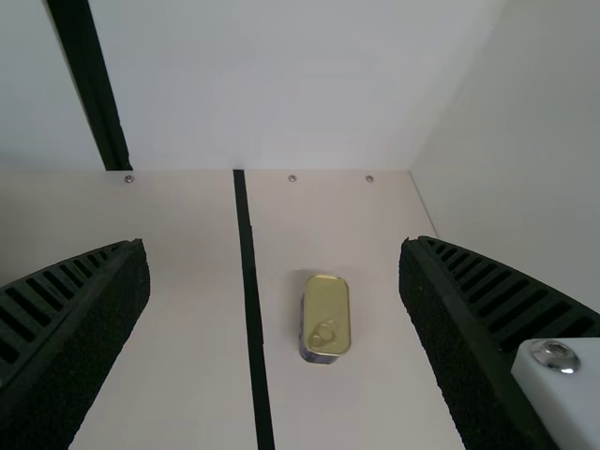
What size is the can along its longest edge? (in millimetres) No need to be exact. Just the number. 105
Checking: how far is the can from my camera right now? (in millimetres) No need to be exact. Just the number. 452
Set the gripper width for the can: how wide is it? (in millimetres) No need to be exact. Just the number. 58
